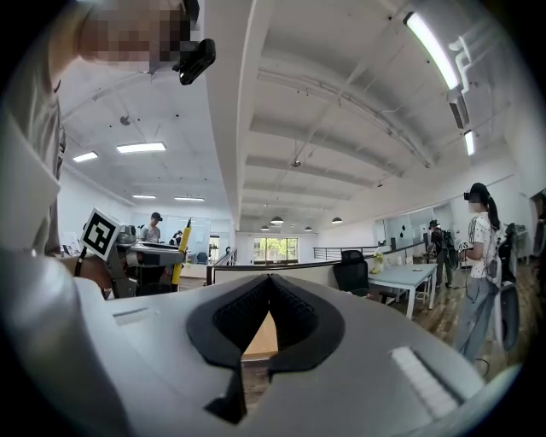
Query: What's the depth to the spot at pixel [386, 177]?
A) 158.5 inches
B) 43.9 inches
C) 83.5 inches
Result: A) 158.5 inches
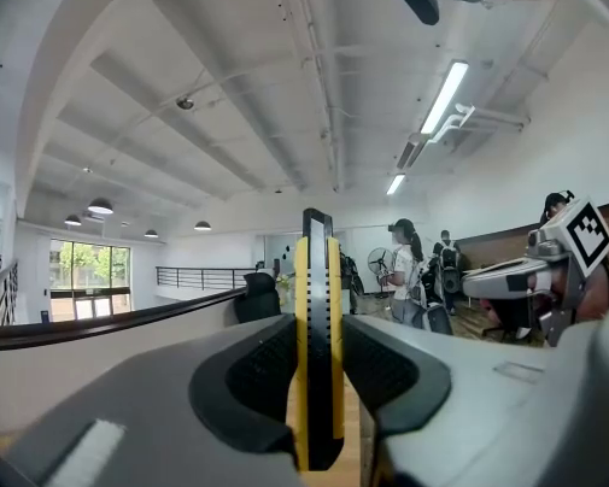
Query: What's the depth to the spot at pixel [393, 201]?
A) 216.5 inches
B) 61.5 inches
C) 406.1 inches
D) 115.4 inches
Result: A) 216.5 inches
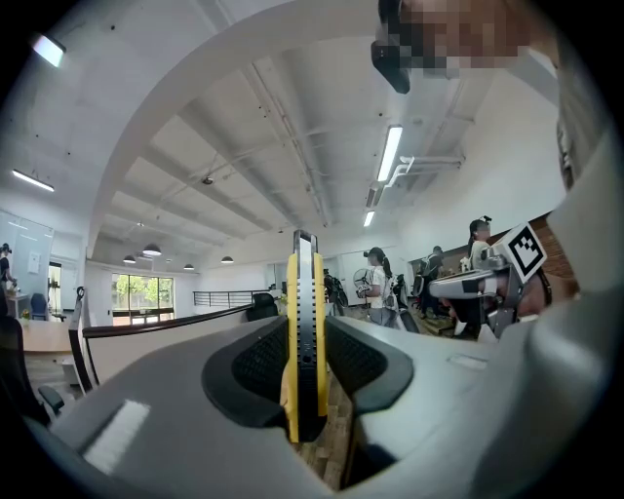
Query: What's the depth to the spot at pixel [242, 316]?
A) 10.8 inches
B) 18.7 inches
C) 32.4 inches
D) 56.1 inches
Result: D) 56.1 inches
